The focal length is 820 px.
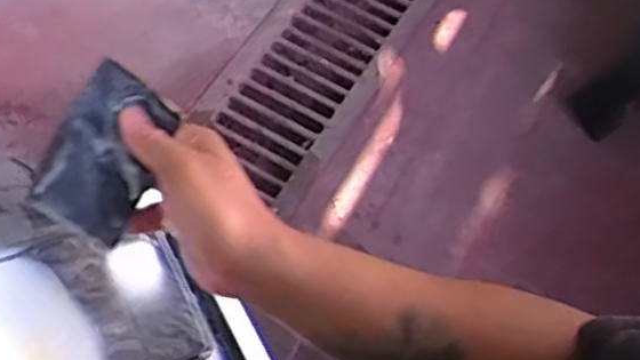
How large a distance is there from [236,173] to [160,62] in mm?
1524

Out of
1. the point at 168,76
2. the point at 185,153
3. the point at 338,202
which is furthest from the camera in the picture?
the point at 168,76

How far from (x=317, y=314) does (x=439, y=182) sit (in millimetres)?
1378

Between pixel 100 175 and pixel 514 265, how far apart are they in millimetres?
1515

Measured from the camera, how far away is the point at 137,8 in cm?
196.6

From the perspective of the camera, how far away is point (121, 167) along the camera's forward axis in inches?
20.91

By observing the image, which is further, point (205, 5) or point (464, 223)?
point (205, 5)

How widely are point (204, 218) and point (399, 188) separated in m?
1.330

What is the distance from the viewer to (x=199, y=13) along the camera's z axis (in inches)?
78.79

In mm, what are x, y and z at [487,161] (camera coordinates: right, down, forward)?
(386, -43, 1908)

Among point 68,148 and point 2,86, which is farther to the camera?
point 2,86

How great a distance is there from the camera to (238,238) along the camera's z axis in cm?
49.7

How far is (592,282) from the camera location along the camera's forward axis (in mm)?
2013

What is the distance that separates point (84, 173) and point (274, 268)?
14.4 cm

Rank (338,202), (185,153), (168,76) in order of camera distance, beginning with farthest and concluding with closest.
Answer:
1. (168,76)
2. (338,202)
3. (185,153)

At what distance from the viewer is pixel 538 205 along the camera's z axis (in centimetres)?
191.5

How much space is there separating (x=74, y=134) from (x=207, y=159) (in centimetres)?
9.4

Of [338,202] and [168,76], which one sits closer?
[338,202]

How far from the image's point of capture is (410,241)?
176.5cm

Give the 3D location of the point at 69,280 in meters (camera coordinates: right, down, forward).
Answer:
(-0.181, 0.073, 0.582)

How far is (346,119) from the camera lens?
1.909 meters

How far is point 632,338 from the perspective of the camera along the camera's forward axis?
18.38 inches

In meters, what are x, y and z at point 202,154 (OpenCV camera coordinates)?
(-0.073, -0.016, 0.505)
